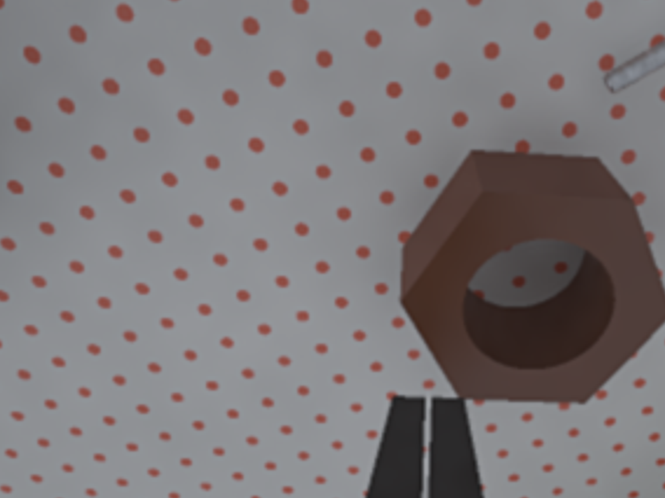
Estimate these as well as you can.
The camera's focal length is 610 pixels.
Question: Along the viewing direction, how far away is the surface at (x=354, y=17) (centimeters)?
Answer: 9.8 centimeters

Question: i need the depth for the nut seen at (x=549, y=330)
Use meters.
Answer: 0.106 meters

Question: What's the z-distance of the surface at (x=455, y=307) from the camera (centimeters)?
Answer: 9.5 centimeters

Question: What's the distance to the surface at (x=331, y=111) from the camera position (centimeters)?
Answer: 10.4 centimeters

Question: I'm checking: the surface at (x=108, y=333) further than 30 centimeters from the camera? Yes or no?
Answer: No

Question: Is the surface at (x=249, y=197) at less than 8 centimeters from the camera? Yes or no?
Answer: No

